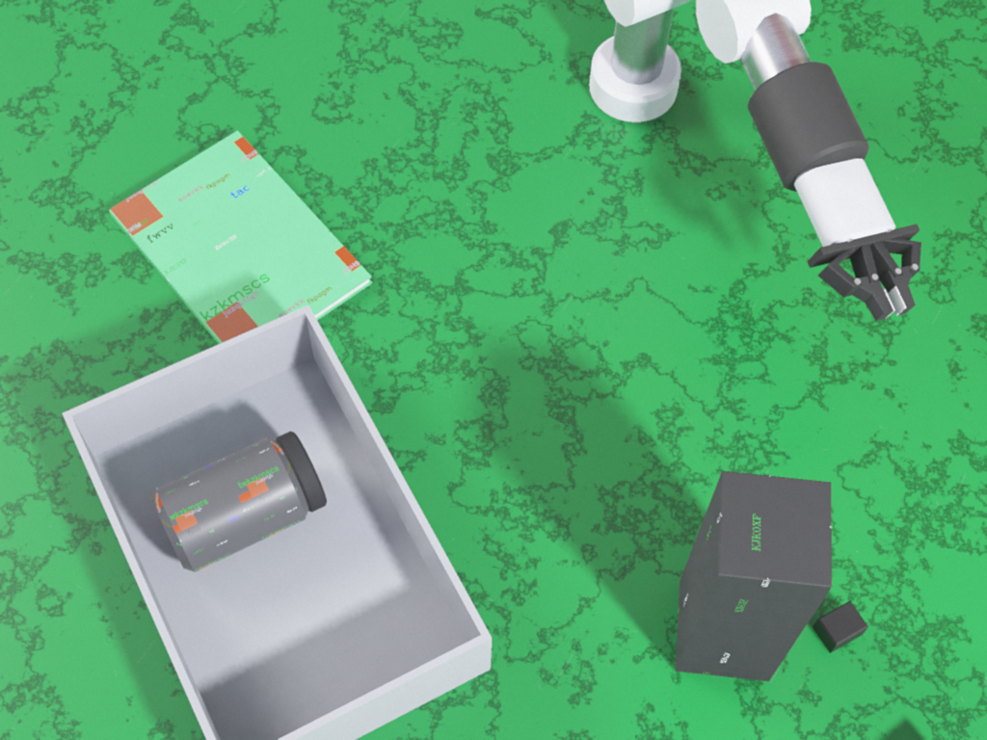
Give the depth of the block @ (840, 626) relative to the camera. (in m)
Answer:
The depth is 1.059 m.
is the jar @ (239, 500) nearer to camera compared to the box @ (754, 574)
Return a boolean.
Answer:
False
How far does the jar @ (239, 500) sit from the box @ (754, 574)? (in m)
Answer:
Looks like 0.383 m.
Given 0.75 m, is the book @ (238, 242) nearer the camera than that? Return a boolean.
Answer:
False
